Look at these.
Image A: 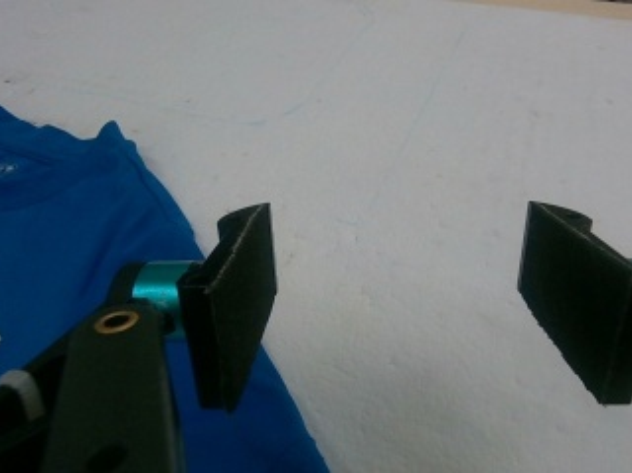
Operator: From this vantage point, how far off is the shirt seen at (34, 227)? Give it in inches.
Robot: 8.6
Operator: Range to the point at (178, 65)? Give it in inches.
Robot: 12.6
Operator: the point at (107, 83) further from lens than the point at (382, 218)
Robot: Yes.
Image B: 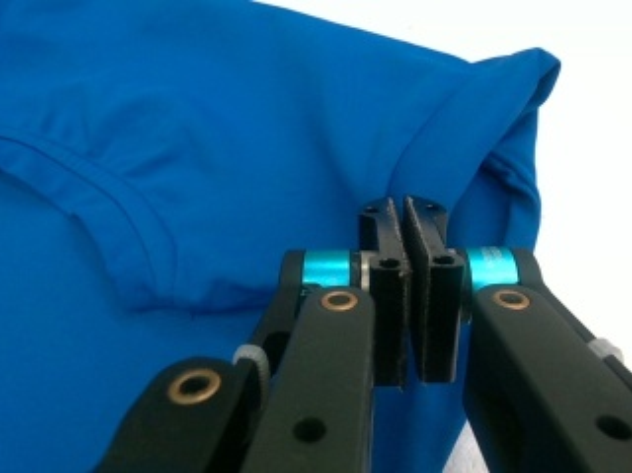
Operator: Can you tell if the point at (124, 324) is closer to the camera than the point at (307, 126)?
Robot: Yes.
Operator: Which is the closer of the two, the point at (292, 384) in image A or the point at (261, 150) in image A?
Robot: point at (292, 384) in image A
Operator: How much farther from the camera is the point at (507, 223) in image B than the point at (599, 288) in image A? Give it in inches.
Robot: 1.9
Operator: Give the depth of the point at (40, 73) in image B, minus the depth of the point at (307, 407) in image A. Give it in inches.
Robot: 2.7
